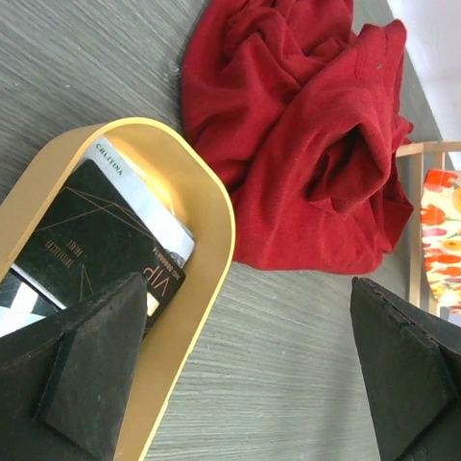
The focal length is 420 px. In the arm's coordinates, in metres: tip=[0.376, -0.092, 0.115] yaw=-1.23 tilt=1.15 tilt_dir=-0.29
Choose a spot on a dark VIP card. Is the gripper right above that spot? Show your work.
Dark VIP card: at (91, 244)
Going straight down, the gripper lands at: (118, 266)
Error right in the picture ≈ -0.013 m
Error up in the picture ≈ 0.011 m
Picture right, in the arm's axes = (cos(yaw), sin(yaw)) = (cos(-1.23), sin(-1.23)) = (0.334, -0.942)
Picture up, in the arm's axes = (-sin(yaw), cos(yaw)) = (0.942, 0.334)
Move = error right * picture right + error up * picture up = -0.013 * (0.334, -0.942) + 0.011 * (0.942, 0.334) = (0.006, 0.016) m
New position = tip + move = (0.376, -0.092) + (0.006, 0.016) = (0.382, -0.076) m
Length of the move = sqrt(0.006^2 + 0.016^2) = 0.017 m
Lined up (within 0.02 m)? 0.017 < 0.02, so yes
